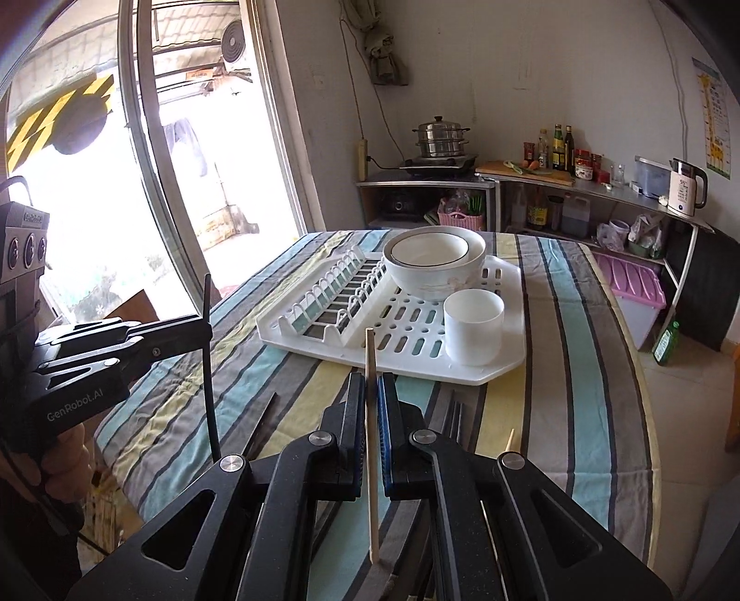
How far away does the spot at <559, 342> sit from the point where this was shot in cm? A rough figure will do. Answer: Looks like 31 centimetres.
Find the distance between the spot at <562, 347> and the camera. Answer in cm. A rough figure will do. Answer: The camera is 30 centimetres from the spot at <562, 347>.
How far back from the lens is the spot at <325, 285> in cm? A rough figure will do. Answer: Its depth is about 51 centimetres.
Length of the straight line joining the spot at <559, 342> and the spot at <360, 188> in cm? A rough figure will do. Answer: It comes to 138 centimetres.
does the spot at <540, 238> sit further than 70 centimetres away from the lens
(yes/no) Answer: No
